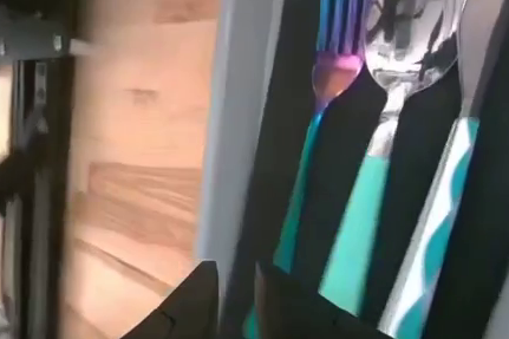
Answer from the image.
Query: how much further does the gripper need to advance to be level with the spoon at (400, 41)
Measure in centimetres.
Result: Roughly 7.9cm.
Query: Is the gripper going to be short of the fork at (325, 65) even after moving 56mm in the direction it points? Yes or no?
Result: yes
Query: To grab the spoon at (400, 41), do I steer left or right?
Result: Right for the spoon at (400, 41).
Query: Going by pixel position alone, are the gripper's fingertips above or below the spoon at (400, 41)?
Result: In the image, the gripper's fingertips are below the spoon at (400, 41).
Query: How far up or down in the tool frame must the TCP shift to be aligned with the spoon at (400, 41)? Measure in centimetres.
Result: Go 6.5cm up.
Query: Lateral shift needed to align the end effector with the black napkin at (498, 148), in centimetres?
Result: It's 10.4cm right.
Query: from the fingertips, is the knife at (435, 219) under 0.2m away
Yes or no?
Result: yes
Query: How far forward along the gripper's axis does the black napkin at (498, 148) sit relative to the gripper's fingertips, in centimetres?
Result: 4.8cm from the fingertips.
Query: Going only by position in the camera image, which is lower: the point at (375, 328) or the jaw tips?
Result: The point at (375, 328) is lower in the camera image.
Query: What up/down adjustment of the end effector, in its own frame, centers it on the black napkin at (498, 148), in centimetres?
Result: Shift 2.7cm up.
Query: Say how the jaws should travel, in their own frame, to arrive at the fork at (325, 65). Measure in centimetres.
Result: Move the gripper 5.0cm right, 5.6cm up and 9.7cm forward.
